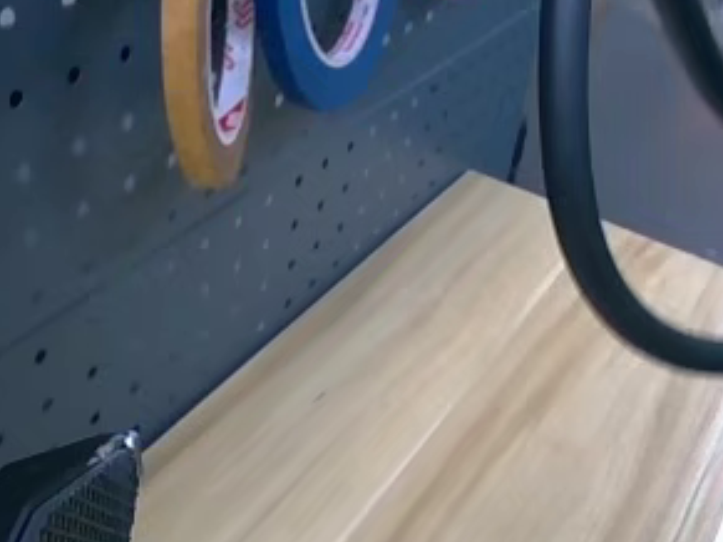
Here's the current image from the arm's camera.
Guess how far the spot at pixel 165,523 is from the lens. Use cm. 40
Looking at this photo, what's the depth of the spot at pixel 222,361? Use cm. 47
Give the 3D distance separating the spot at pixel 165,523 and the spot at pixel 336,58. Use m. 0.20
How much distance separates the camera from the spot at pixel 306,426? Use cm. 45
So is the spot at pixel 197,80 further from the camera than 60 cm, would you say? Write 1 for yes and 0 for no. 0
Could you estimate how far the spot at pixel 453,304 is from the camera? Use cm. 54
